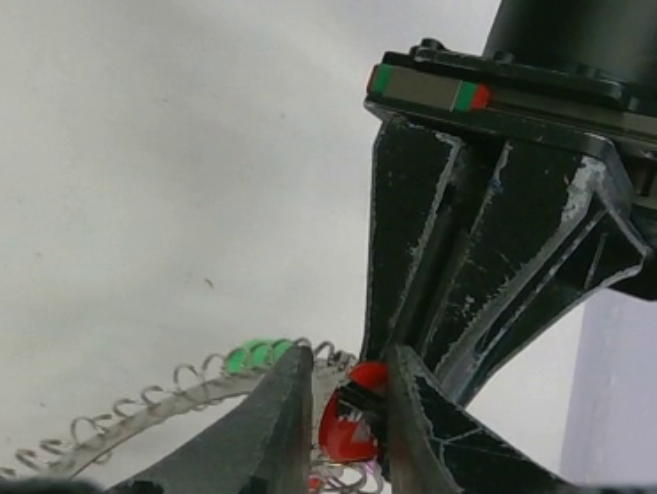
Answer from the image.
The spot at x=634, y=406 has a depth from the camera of 66 cm.
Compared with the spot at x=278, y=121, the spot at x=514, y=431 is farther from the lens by 19 cm.
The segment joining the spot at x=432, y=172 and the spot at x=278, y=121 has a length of 28 cm.
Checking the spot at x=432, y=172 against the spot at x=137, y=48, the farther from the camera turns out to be the spot at x=137, y=48.
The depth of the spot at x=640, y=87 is 17 cm.
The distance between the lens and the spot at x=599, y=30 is 17 cm.
